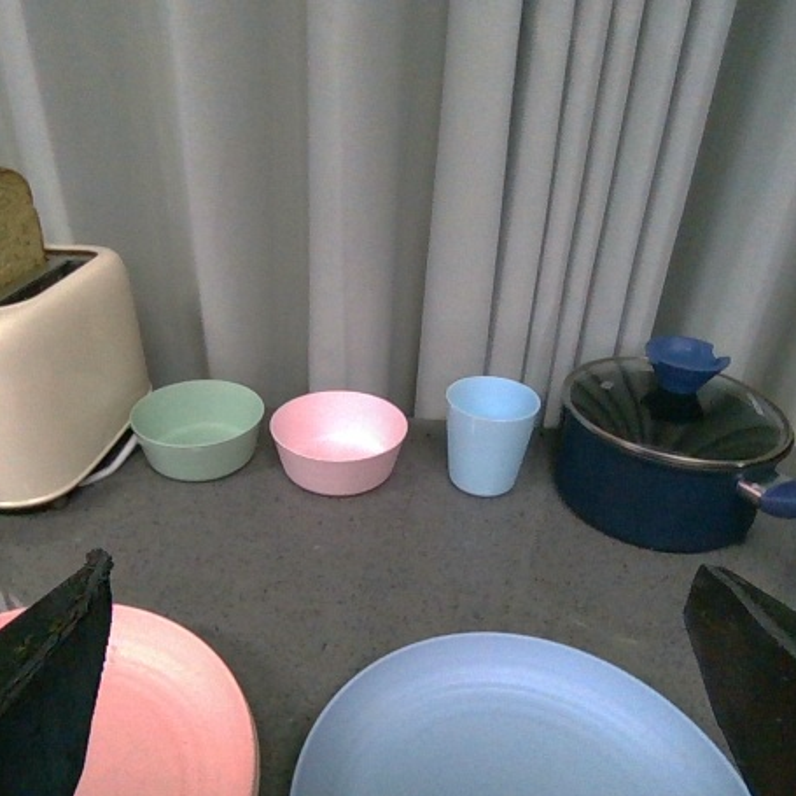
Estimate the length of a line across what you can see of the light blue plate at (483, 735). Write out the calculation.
Actual size ~ 20.8 cm
Edges: (308, 736), (705, 736)
Size in pixels = 705 - 308 = 397 px
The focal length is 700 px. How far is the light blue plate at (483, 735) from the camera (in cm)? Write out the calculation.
Depth = focal length * actual size / size in pixels = 700 * 20.8 / 397 = 36.7 cm
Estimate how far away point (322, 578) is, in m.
0.495
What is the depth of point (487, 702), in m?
0.399
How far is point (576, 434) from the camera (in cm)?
53.5
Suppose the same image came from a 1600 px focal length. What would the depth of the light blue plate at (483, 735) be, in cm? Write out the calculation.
Depth = focal length * actual size / size in pixels = 1600 * 20.8 / 397 = 83.8 cm
